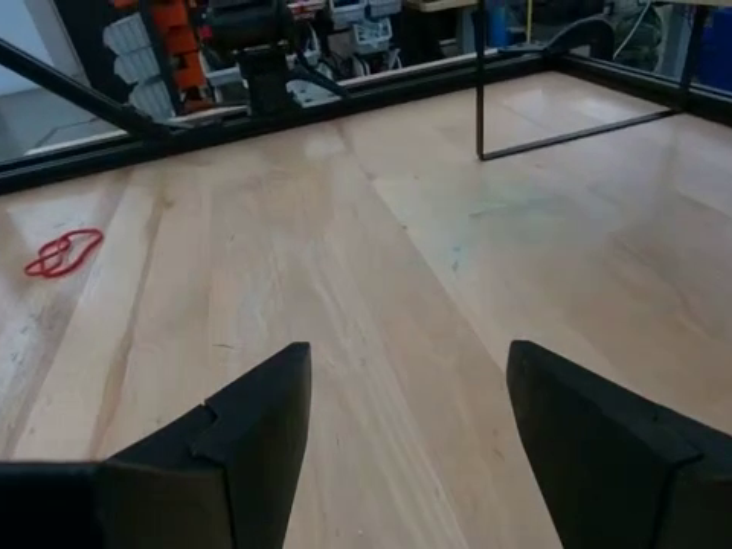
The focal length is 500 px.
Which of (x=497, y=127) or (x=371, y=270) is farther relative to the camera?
(x=497, y=127)

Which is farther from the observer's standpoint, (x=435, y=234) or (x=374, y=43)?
(x=374, y=43)

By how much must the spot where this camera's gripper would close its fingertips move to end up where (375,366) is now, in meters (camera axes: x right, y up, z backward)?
(-0.005, -0.027, -0.143)

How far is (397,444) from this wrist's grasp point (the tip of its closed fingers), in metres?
0.115

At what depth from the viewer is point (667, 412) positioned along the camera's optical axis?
73 mm

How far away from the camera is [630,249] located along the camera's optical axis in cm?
30.4

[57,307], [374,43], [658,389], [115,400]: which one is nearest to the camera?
[658,389]

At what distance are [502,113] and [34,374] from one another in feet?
1.593

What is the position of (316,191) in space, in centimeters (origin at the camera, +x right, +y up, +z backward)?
(-4.4, 7.4, -44.6)

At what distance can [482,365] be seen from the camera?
242 millimetres

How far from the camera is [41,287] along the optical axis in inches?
14.71

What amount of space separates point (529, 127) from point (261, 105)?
0.314 metres

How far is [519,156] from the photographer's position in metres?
0.444

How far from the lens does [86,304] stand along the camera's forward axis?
13.49 inches

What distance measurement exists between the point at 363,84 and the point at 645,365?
527 mm

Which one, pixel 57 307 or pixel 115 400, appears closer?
pixel 115 400

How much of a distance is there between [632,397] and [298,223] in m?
0.340

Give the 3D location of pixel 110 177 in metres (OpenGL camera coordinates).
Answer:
(-0.289, 0.110, -0.562)

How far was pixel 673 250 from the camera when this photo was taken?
29.7 cm

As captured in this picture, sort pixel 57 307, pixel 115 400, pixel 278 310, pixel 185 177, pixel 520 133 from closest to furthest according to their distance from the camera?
pixel 115 400, pixel 278 310, pixel 57 307, pixel 520 133, pixel 185 177

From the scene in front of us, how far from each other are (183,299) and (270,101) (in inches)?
13.95

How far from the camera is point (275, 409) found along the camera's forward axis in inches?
3.03

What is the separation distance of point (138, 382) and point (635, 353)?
0.835ft

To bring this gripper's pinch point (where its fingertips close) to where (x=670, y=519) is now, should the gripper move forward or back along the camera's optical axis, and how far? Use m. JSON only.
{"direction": "back", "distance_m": 0.050}

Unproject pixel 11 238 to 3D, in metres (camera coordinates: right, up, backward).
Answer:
(-0.332, 0.034, -0.462)

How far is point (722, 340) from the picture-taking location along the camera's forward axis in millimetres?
234

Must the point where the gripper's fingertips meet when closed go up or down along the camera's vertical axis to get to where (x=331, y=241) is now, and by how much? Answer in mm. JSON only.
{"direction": "up", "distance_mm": 44}
